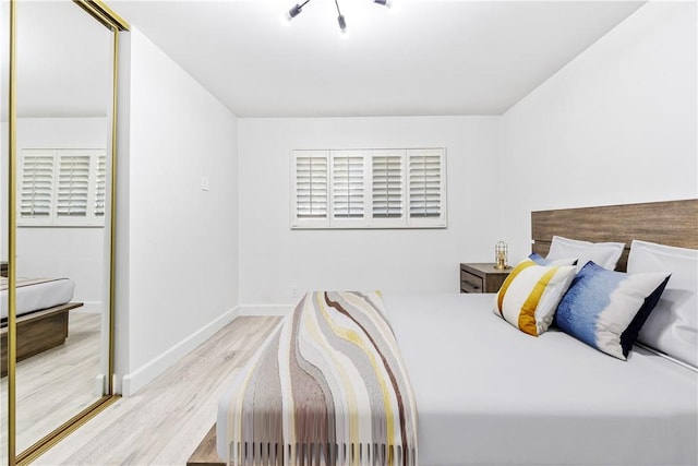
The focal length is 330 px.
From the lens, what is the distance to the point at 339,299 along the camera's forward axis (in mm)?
2273

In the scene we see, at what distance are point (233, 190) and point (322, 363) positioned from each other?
326 cm

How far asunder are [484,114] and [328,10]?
264 centimetres

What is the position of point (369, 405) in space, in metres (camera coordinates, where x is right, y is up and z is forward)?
(0.06, -0.54, 1.04)

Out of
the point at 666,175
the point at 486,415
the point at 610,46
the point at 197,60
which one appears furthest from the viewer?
the point at 197,60

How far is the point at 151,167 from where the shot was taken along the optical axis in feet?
8.16

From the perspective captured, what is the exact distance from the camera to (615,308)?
57.7 inches

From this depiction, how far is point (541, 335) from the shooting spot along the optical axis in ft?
5.45

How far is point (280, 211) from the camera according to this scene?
4.18 m

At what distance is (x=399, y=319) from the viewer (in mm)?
1927

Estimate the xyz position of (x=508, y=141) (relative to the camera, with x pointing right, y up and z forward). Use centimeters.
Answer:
(189, 108, 390)

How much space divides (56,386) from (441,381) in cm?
221

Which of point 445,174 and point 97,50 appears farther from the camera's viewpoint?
point 445,174

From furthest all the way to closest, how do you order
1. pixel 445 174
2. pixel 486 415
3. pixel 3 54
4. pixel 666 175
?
pixel 445 174 → pixel 666 175 → pixel 3 54 → pixel 486 415

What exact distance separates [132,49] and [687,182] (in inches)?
139

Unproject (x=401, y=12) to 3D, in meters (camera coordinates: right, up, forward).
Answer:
(0.34, 1.44, 2.15)

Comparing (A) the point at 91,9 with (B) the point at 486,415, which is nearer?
(B) the point at 486,415

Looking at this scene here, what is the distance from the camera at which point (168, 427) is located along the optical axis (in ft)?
6.20

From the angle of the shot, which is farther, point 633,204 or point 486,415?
point 633,204

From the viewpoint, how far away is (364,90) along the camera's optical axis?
330 centimetres

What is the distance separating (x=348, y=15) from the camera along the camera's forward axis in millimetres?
2172

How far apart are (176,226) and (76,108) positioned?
1107 mm

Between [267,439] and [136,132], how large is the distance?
88.6 inches
